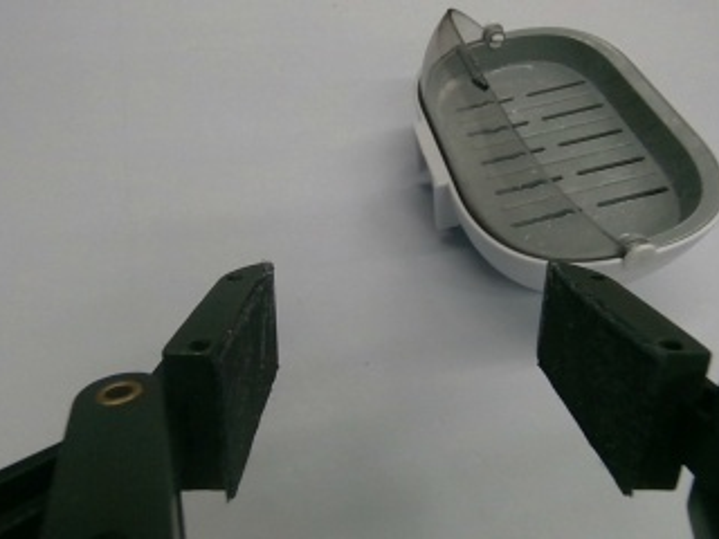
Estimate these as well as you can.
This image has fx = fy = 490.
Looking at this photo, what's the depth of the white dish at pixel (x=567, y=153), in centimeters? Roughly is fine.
It's roughly 19 cm from the lens.
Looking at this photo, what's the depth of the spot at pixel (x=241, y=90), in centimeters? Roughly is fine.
It's roughly 25 cm from the lens.
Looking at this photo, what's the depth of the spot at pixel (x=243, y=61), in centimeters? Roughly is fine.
It's roughly 27 cm from the lens.
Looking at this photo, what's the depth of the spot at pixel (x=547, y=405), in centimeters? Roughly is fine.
It's roughly 16 cm from the lens.
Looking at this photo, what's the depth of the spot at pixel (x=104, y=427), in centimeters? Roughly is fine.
It's roughly 6 cm from the lens.
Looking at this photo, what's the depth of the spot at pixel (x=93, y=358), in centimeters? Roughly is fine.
It's roughly 16 cm from the lens.
